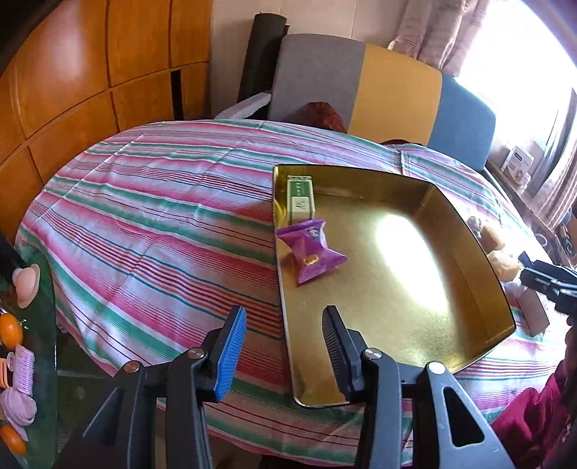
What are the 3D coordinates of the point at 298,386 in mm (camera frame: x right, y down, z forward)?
(12, 113, 162)

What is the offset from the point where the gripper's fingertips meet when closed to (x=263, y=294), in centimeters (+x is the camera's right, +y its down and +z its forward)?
(-2.0, 0.7, 8.6)

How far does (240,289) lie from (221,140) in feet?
1.208

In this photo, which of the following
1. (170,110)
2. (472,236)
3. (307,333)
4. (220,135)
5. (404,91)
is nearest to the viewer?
(307,333)

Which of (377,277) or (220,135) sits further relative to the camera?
(220,135)

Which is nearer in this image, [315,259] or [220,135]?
[315,259]

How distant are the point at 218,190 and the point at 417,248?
30.5 centimetres

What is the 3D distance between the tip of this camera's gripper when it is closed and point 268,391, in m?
0.086

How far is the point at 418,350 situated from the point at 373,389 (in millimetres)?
180

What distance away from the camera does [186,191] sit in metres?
0.312

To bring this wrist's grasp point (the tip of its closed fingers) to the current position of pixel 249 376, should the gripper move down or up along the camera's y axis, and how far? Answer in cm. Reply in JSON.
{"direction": "down", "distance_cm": 7.0}

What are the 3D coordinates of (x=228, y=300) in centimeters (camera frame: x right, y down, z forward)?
(-5.4, 4.7, 20.7)

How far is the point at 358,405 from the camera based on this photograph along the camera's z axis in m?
0.150

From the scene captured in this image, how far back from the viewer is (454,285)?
0.239 meters

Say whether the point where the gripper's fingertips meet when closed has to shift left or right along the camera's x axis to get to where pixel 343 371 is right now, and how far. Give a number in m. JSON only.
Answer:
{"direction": "right", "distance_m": 0.023}

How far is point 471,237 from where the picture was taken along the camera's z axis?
22.8 cm

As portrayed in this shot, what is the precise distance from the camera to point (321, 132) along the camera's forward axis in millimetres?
476

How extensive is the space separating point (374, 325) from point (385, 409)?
0.170m

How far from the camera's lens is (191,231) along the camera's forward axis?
26.1 centimetres

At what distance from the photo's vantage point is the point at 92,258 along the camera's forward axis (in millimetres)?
216

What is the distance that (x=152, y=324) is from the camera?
0.590 ft

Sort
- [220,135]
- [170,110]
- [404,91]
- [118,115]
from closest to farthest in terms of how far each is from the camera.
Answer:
[220,135]
[118,115]
[404,91]
[170,110]

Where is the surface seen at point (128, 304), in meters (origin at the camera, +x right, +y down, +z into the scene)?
(-0.164, 0.055, 0.187)

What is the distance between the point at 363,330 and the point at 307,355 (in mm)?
62

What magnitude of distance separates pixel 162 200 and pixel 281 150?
0.244 metres

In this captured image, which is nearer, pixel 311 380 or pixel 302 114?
pixel 311 380

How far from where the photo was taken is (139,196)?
30.0 cm
